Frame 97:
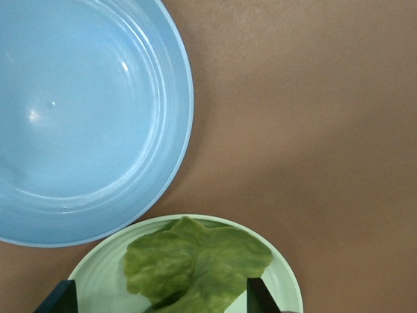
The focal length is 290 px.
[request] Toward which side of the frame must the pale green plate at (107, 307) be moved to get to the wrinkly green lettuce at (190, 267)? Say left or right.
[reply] Right
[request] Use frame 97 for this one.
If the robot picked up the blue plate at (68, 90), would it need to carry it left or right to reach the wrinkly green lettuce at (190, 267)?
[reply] Right
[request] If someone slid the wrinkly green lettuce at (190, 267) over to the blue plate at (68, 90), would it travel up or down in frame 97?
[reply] Up
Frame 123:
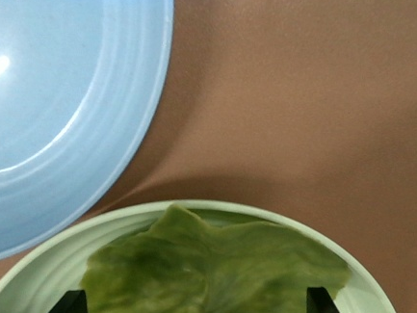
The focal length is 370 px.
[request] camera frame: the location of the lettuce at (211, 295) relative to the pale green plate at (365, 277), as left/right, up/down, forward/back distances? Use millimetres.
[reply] Left: 63 mm, down: 14 mm and forward: 17 mm
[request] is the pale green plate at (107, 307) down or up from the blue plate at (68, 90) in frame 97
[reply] Down
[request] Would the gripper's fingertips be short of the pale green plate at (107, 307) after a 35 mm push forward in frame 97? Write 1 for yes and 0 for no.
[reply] 1
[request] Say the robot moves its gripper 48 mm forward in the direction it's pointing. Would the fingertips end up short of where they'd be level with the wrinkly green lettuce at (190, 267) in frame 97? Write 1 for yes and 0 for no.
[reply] 1
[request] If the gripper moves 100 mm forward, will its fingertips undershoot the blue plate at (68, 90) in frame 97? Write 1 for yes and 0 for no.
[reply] 0
